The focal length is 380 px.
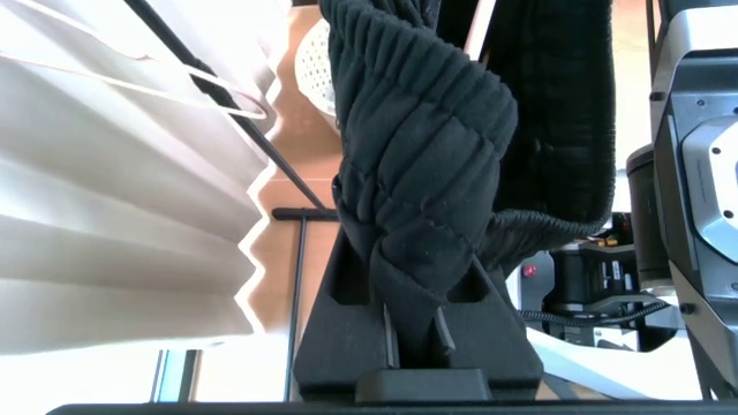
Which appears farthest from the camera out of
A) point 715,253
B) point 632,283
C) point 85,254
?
point 632,283

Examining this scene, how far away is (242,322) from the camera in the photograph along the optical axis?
3.943 feet

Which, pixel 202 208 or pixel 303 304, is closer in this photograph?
pixel 202 208

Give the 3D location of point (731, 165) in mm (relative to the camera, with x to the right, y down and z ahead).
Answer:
(342, -40, 343)

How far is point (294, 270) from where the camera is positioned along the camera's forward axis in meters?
1.31

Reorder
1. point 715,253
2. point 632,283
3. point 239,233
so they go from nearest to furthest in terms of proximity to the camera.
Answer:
point 715,253 → point 632,283 → point 239,233

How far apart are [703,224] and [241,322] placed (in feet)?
3.85

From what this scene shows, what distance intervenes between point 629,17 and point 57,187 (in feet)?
5.95

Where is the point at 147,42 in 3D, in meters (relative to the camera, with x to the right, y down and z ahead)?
(-0.413, -0.316, 0.702)

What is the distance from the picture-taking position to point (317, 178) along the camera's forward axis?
1.38 m

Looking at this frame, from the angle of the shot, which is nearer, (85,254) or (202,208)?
(85,254)

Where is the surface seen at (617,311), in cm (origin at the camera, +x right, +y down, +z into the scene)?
(61.6, 25.2, 89.9)

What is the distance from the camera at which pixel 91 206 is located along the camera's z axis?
628mm

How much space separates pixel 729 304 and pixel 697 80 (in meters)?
0.23

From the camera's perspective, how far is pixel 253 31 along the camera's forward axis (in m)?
1.10

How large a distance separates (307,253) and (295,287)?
125 millimetres

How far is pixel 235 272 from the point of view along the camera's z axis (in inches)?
44.40

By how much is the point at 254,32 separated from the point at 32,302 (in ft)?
2.90

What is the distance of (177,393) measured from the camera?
120.3 centimetres

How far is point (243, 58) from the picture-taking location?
107.4cm

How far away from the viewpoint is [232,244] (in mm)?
1099

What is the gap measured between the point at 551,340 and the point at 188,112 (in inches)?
39.96
